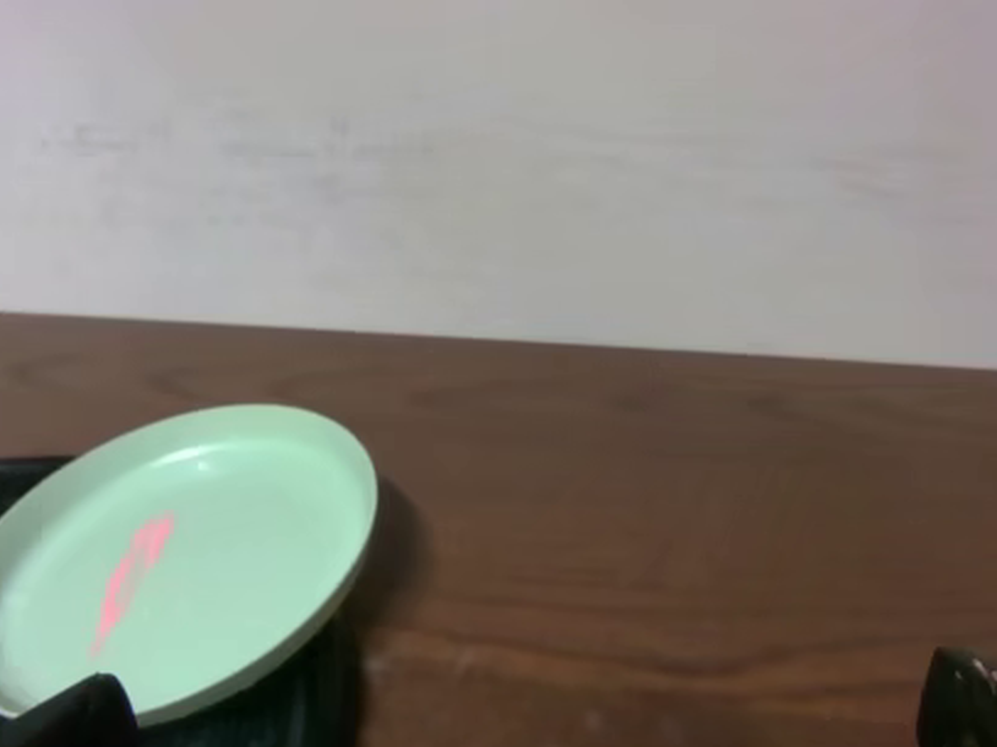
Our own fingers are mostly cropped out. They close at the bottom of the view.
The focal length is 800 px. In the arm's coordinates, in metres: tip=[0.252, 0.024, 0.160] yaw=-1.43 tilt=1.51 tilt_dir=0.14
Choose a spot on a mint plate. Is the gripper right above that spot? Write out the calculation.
Mint plate: pixel (170, 564)
Going straight down, the gripper lands: below the picture
Error right in the picture ~ -0.155 m
Error up in the picture ~ 0.225 m
Picture right, in the arm's axes = (cos(yaw), sin(yaw)) = (cos(-1.43), sin(-1.43)) = (0.140, -0.990)
Picture up, in the arm's axes = (-sin(yaw), cos(yaw)) = (0.990, 0.140)
Move = error right * picture right + error up * picture up = -0.155 * (0.140, -0.990) + 0.225 * (0.990, 0.140) = (0.201, 0.185) m
Target = tip + move = (0.252, 0.024) + (0.201, 0.185) = (0.453, 0.209) m
Distance to move = sqrt(0.201**2 + 0.185**2) = 0.273 m
Lined up (within 0.02 m)? 0.273 >= 0.02, so no
